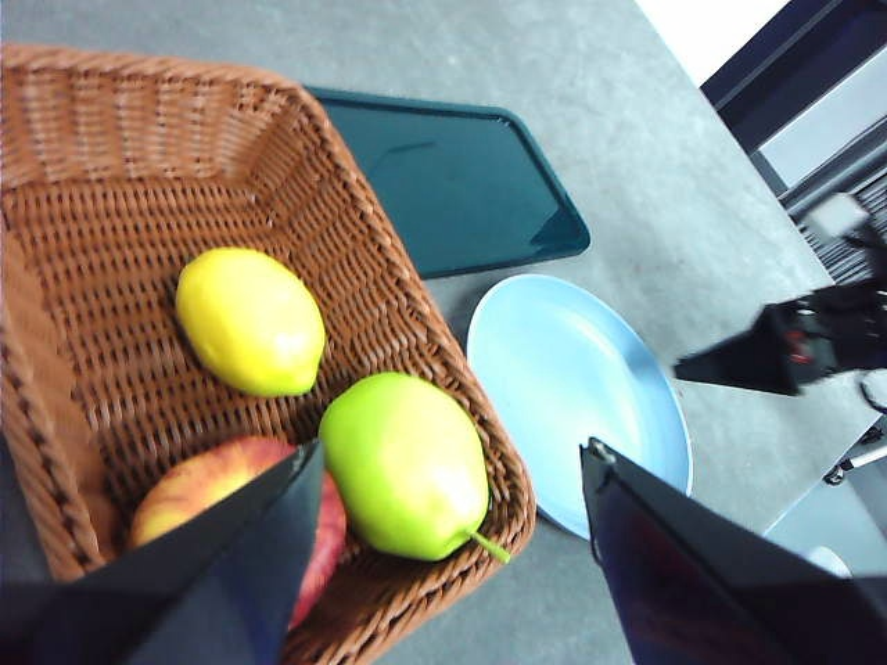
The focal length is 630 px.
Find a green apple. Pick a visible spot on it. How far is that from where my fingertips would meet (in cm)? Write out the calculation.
Where the fingertips would meet: at (453, 460), depth ≈ 13.3 cm
Green apple: at (405, 453), depth ≈ 26.3 cm
Forward = object depth - fingertip depth = 26.3 - 13.3 = 13.0 cm
Right of the fingertips ≈ -2.0 cm
Down from the fingertips ≈ 2.3 cm
Total distance = √(forward² + right² + down²) = √(13.0² + (-2.0)² + 2.3²) = 13.4 cm
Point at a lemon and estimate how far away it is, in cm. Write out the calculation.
Position in the image: (251, 319)
Edge pixels: (250, 250), (250, 394)
Size in pixels = 394 - 250 = 144 px
True size ≈ 6.8 cm
Distance from the camera = focal length × true size / size in pixels = 630 × 6.8 / 144 = 29.8 cm
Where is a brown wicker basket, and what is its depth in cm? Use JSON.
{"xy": [143, 162], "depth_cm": 33.8}
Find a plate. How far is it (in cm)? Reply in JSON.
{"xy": [568, 374], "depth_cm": 47.4}
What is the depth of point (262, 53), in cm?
45.9
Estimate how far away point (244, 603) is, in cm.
9.3
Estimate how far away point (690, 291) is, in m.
0.649
